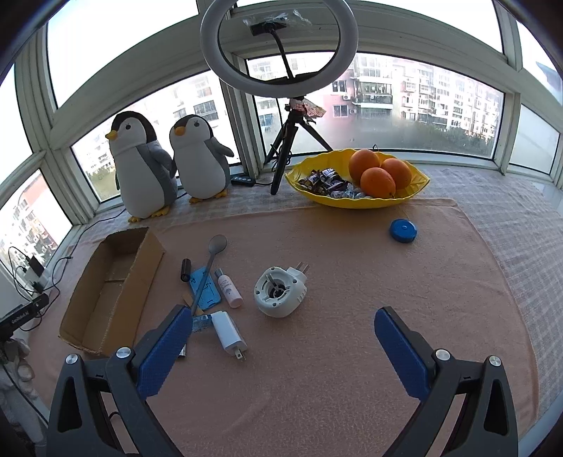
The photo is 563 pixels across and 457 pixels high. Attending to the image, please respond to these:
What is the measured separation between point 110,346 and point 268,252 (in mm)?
297

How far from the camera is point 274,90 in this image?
0.325 meters

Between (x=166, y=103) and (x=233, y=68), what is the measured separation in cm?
26.4

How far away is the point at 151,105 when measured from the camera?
0.416 meters

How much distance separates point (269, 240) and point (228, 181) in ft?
0.745

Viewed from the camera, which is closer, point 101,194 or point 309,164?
point 309,164

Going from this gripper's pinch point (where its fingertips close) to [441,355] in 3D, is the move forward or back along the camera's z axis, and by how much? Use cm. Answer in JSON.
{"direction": "back", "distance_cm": 6.8}

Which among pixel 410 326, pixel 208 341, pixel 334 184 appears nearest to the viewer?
pixel 410 326

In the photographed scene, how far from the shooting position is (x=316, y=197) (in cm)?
37.6

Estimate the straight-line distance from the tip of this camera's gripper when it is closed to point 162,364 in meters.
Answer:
0.079

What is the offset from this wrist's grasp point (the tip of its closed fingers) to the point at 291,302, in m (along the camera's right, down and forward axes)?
(0.009, 0.033, 0.123)

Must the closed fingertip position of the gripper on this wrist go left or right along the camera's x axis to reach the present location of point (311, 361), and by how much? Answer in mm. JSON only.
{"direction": "right", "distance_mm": 33}

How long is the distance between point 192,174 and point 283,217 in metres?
0.244

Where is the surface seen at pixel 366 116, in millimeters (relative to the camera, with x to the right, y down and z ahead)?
(221, -338, 473)

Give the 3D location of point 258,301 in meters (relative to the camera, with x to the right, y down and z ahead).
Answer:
(-0.028, 0.068, 0.252)

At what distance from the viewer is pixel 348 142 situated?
529mm

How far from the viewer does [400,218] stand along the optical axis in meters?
0.371

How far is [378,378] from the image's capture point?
0.652 feet

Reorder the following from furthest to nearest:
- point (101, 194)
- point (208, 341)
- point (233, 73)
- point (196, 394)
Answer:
point (101, 194)
point (233, 73)
point (208, 341)
point (196, 394)

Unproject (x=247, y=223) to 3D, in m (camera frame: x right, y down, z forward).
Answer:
(-0.069, -0.042, 0.423)

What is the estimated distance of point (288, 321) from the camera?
0.894 ft

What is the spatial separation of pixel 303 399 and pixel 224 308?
0.168 m

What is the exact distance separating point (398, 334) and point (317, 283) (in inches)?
8.90

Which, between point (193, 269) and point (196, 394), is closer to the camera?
point (196, 394)

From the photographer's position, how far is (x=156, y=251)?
375mm

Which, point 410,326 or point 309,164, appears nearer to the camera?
point 410,326

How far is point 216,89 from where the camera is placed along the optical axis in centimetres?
41.7
